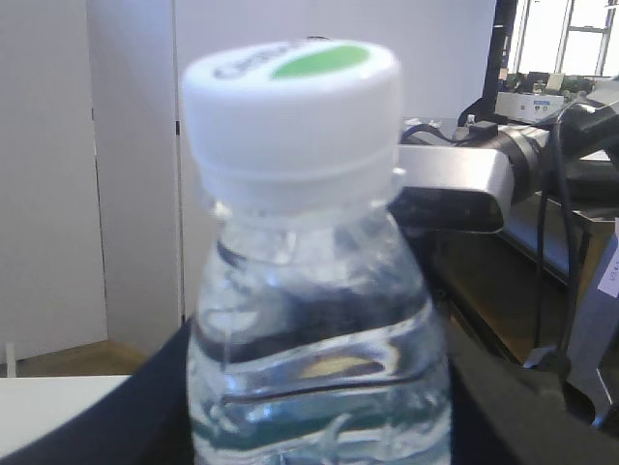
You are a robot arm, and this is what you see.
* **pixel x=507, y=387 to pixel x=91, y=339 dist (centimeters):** 203
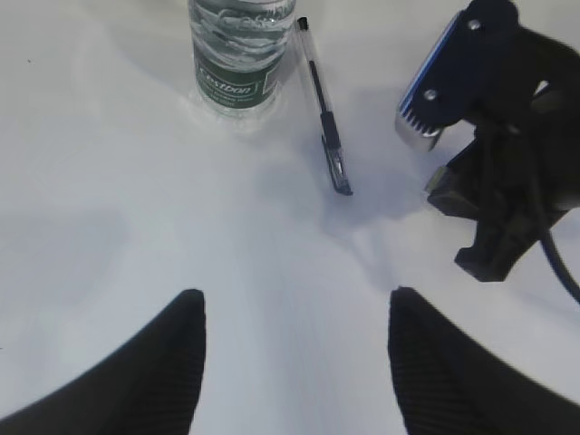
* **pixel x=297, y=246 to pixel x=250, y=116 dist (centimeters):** 10
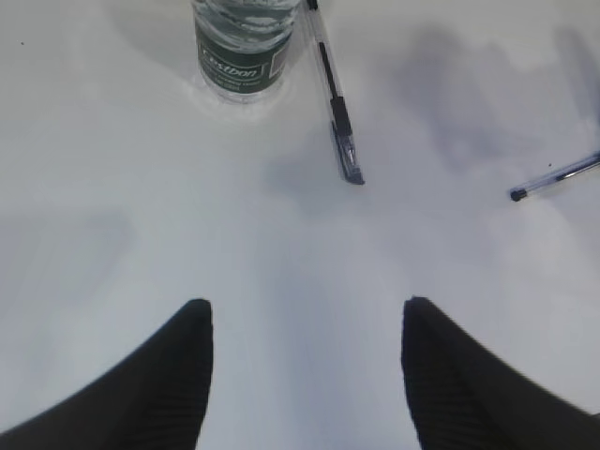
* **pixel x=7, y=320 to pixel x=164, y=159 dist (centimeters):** 14
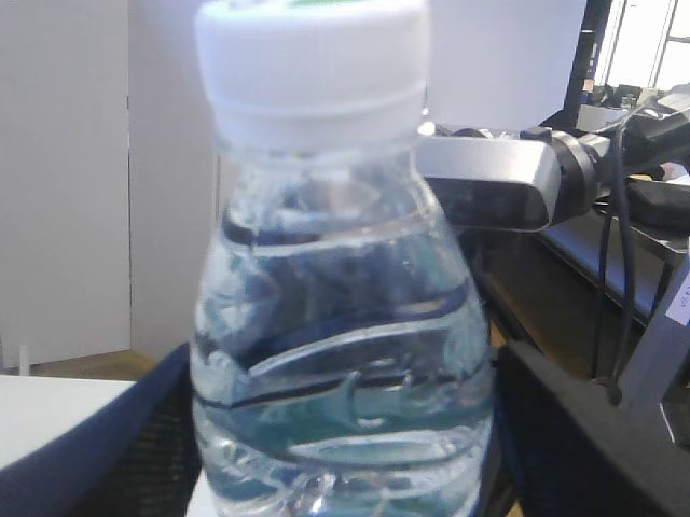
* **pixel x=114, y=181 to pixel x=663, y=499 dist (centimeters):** 192
